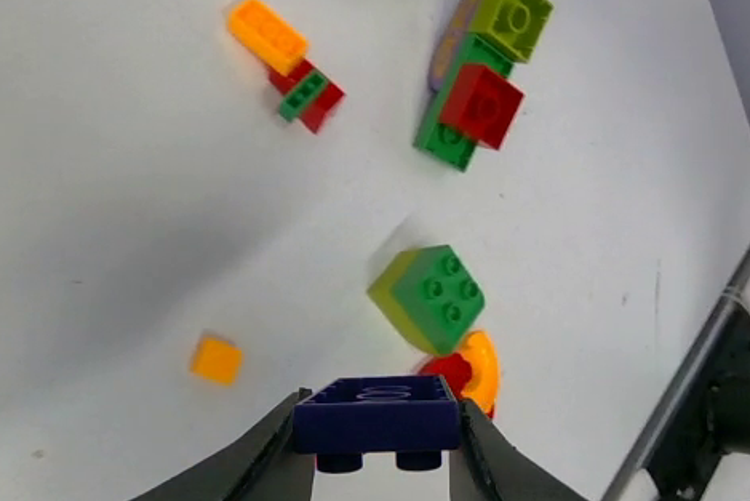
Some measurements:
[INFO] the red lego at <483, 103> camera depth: 31.8 cm
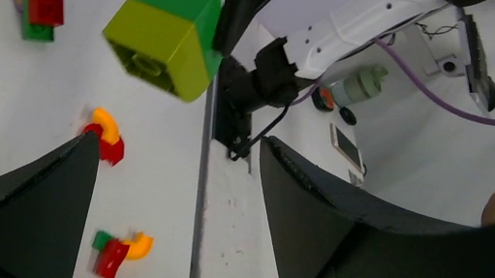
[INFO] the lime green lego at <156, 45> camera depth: 13.8 cm
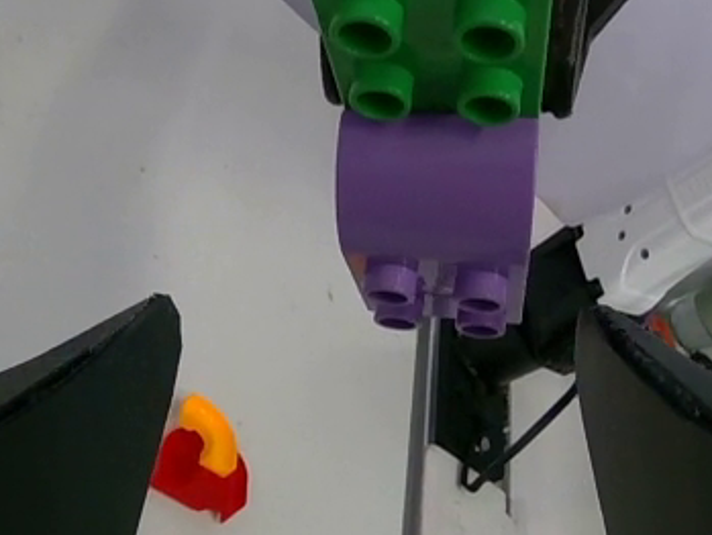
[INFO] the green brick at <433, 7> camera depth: 10.1 cm
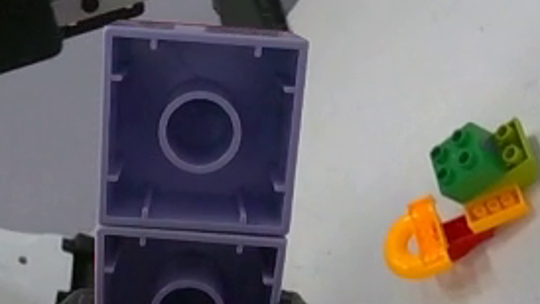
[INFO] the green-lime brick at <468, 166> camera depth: 42.1 cm
